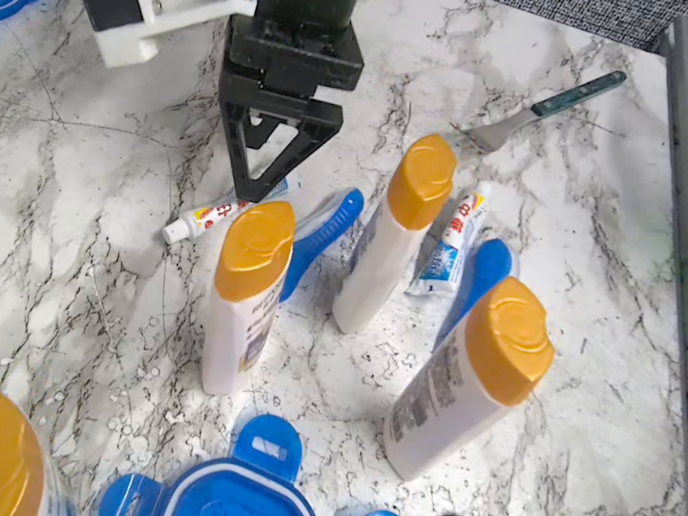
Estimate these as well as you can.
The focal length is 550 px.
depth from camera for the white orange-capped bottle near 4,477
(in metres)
About 0.136 m.
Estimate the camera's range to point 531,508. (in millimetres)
About 312 mm.
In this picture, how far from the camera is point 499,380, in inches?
About 8.5 in.
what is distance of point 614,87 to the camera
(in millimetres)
About 541 mm.
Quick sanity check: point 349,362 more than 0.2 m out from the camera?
Yep.
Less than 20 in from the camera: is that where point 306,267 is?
Yep.
